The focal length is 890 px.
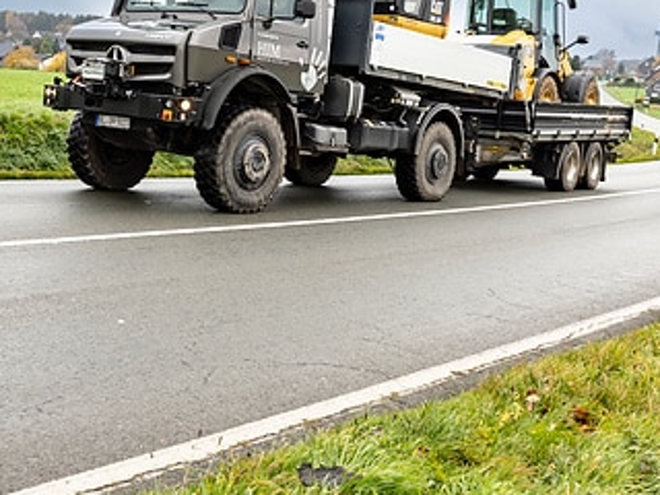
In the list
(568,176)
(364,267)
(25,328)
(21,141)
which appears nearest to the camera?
(25,328)

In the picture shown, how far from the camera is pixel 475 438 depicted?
3.74m

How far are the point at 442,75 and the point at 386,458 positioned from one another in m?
10.8

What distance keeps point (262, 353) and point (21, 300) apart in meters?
1.58

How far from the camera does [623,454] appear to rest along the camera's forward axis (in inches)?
146

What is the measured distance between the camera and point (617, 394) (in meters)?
4.47

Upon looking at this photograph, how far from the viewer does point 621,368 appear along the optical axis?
494cm

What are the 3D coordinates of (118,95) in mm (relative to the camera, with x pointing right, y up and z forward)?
(-2288, 1640, 9380)

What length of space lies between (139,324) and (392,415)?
180 centimetres

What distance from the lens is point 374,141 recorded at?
12.1 metres

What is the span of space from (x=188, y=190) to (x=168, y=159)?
10.2 feet

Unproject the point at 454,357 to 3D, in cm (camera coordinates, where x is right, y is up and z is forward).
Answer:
(71, -63, 523)

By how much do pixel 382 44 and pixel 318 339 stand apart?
743 centimetres

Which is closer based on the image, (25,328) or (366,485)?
(366,485)

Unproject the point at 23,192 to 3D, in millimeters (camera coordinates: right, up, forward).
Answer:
(-3581, 637, 10113)

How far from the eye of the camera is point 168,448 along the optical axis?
348 cm

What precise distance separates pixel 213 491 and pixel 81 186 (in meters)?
8.85

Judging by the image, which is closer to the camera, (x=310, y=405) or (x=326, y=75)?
(x=310, y=405)

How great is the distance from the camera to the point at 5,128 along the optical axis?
45.3ft

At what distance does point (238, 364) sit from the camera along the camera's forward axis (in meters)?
4.63

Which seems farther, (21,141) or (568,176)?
(568,176)

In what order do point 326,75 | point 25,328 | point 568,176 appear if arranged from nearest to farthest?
point 25,328
point 326,75
point 568,176

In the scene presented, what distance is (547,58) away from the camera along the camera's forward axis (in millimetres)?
18747
